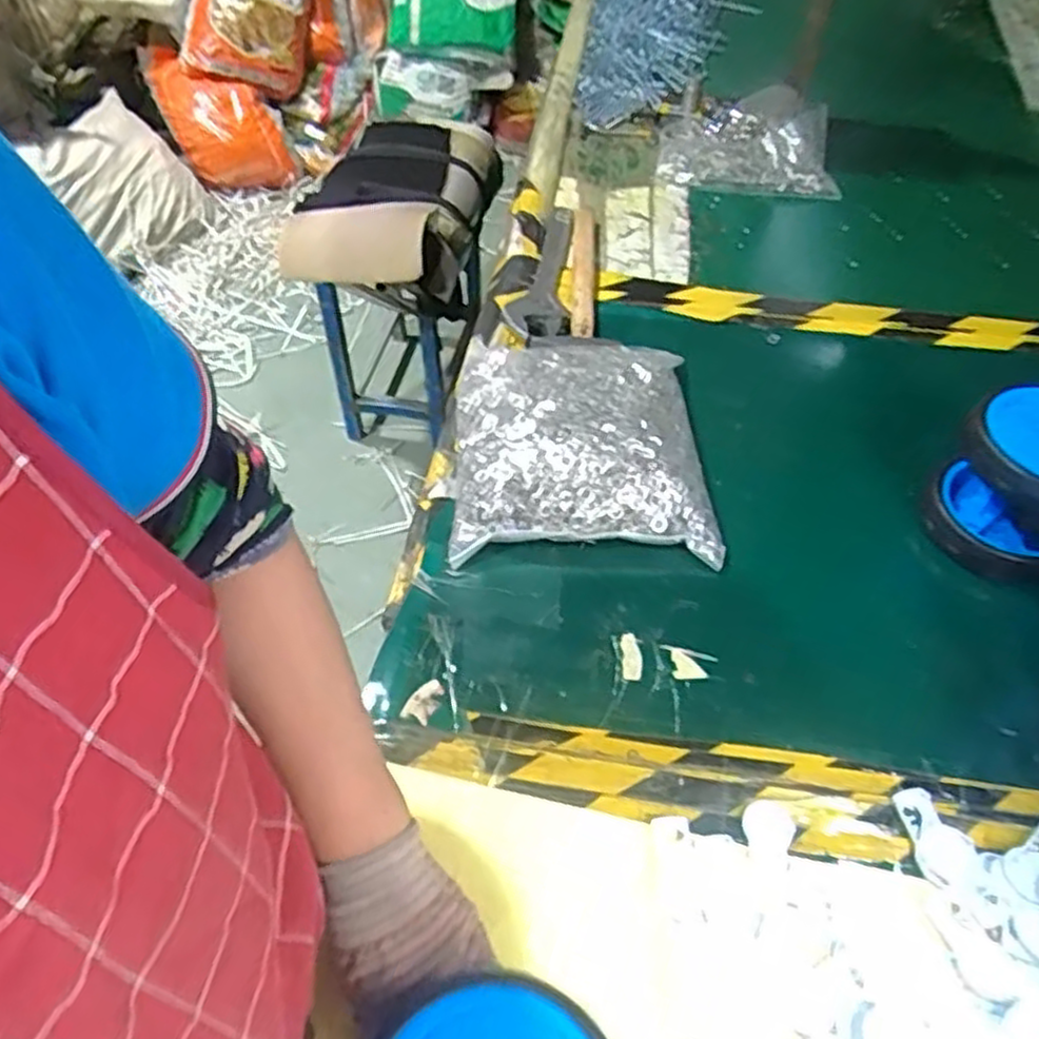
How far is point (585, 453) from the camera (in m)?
0.72
